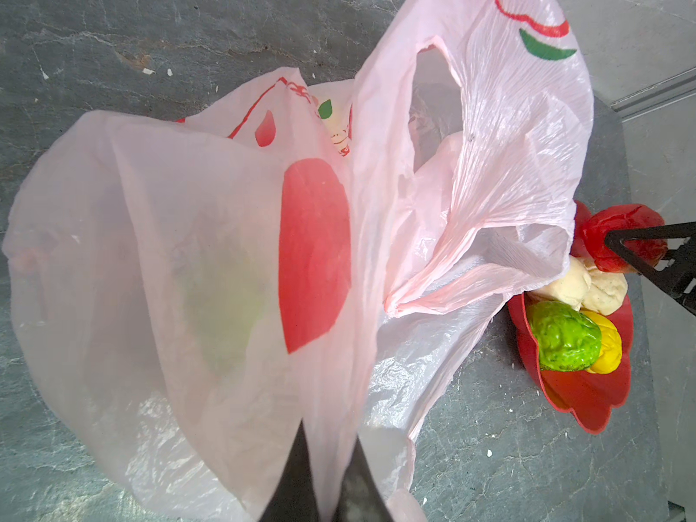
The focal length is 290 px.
- Estimate how far from the lens the red apple at column 614, row 225 is.
a. 13.3 in b. 7.9 in c. 2.8 in d. 4.7 in
- a.
- Is the spot at column 544, row 229 out past 4 in from the camera?
a. Yes b. No
- a.
- Given the spot at column 572, row 81 and the spot at column 182, row 33, return the one closer to the camera.
a. the spot at column 572, row 81 b. the spot at column 182, row 33
- a.
- please estimate depth for the spot at column 15, row 39
a. 10.9 in b. 32.6 in c. 6.3 in d. 18.8 in
- c.
- Which one is closer up, the spot at column 611, row 95 or the spot at column 0, row 372?
a. the spot at column 0, row 372 b. the spot at column 611, row 95
- a.
- How much distance separates the camera from the spot at column 667, row 31?
a. 6.1 in b. 20.1 in c. 11.0 in
- b.
